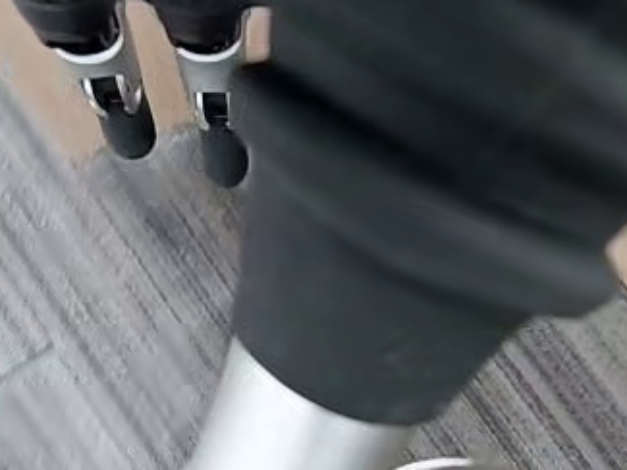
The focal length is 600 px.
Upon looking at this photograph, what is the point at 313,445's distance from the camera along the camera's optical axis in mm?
72

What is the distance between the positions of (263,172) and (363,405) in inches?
1.14

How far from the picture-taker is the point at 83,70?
16.1cm

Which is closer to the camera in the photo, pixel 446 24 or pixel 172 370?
pixel 446 24

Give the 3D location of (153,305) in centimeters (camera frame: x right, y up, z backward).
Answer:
(-16.0, -6.9, -58.7)

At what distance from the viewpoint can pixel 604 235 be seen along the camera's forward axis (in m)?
0.058

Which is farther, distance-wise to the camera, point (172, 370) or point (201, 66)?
point (172, 370)

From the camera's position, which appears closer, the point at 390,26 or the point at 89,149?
the point at 390,26

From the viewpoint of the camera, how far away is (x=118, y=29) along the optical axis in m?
0.151

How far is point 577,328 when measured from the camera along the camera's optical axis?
62.0 centimetres

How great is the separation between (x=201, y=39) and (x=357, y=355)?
10.3 cm

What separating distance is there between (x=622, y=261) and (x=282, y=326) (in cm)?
63.5

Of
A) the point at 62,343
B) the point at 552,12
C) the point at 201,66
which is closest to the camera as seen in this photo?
the point at 552,12

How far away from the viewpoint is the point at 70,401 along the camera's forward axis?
1.818ft

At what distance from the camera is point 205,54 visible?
0.495 feet

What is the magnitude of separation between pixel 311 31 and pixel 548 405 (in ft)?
2.018

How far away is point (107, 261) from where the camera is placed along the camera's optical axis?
1.952ft

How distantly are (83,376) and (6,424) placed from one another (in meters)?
0.086

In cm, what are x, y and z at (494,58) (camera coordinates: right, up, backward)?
(1.4, 1.3, -5.0)

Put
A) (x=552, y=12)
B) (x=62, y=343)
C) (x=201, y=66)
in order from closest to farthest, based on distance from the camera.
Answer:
1. (x=552, y=12)
2. (x=201, y=66)
3. (x=62, y=343)

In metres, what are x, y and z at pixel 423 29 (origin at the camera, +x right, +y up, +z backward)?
(0.008, 0.015, -0.050)

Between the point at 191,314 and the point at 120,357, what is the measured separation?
8.2cm

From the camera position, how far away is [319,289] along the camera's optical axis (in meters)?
0.062
